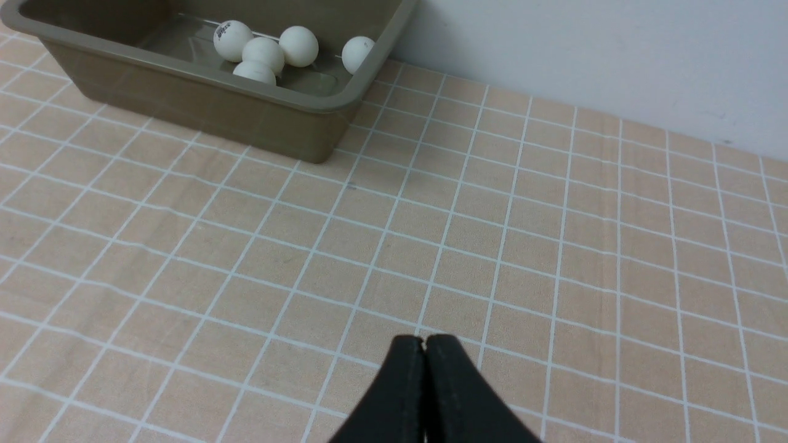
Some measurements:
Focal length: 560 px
Would you mind estimating how wide the ball at (297, 40) is? Use centimeters.
3.6 centimeters
Distance of the ball at (297, 40) from the lens? Use centimeters.
55.8 centimeters
